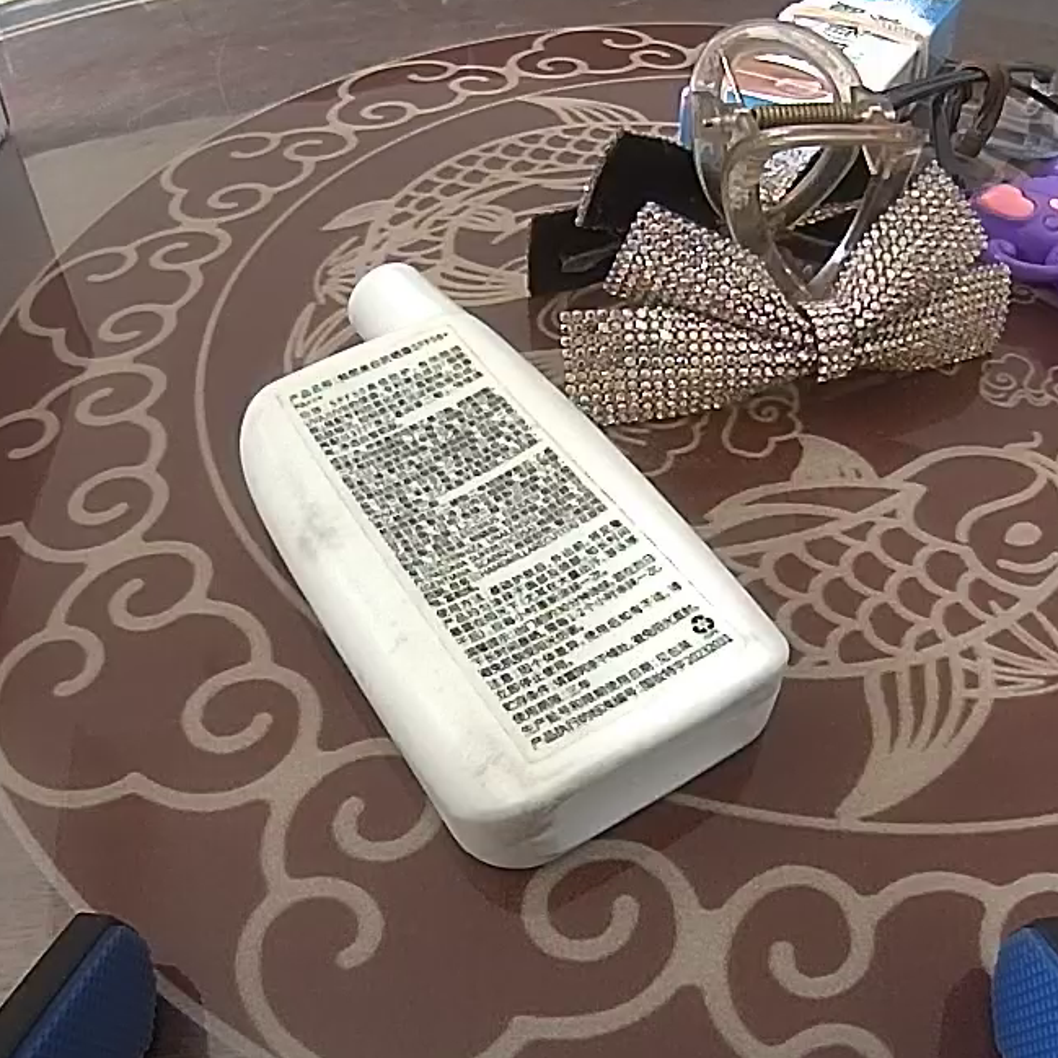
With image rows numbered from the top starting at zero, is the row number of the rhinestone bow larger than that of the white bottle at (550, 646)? No.
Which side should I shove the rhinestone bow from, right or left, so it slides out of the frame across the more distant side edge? Right.
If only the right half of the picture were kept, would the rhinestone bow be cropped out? No.
